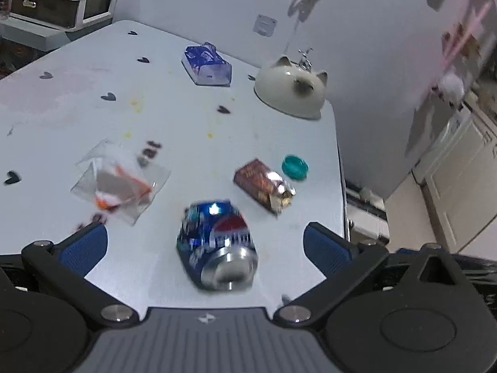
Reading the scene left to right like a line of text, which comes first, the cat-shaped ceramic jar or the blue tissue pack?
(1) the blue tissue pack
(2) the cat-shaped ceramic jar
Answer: 1
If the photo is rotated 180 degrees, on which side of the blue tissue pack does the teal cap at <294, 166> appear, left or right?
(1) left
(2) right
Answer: 1
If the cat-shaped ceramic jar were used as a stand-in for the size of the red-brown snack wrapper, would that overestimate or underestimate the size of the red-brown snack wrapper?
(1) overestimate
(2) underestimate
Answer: 1
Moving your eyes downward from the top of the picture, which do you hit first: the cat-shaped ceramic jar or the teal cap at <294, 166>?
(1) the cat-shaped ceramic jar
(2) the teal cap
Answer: 1
